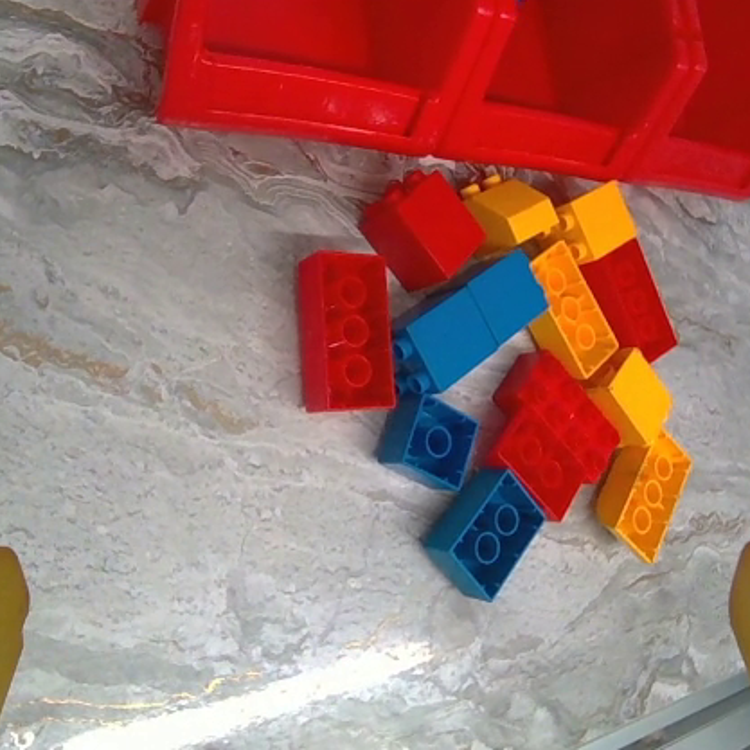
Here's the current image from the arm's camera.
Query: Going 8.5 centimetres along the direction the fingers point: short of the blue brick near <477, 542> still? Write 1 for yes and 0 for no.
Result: 1
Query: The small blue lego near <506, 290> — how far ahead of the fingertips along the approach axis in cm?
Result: 22.3 centimetres
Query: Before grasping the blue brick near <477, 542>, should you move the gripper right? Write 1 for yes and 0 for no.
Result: 1
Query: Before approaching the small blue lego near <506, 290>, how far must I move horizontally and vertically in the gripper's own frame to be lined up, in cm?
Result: right by 5.9 centimetres, down by 5.3 centimetres
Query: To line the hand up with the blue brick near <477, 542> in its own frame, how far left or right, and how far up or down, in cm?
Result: right by 4.5 centimetres, down by 14.2 centimetres
